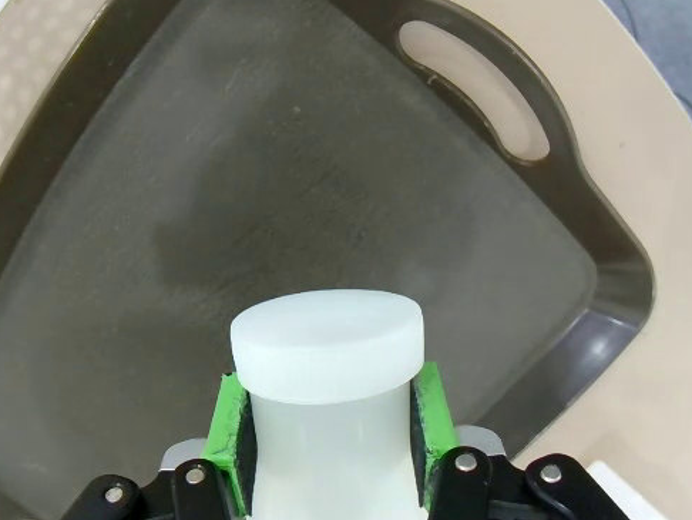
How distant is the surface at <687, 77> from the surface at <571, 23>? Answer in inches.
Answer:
Taking depth into account, the surface at <571, 23> and the surface at <687, 77> are 46.8 in apart.
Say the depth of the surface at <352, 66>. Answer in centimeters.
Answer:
The surface at <352, 66> lies at roughly 21.4 cm from the camera.
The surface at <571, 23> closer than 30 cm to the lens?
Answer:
Yes
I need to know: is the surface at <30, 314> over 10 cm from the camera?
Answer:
Yes
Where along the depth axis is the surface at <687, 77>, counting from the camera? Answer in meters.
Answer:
From where the picture was taken, the surface at <687, 77> is about 1.055 m away.
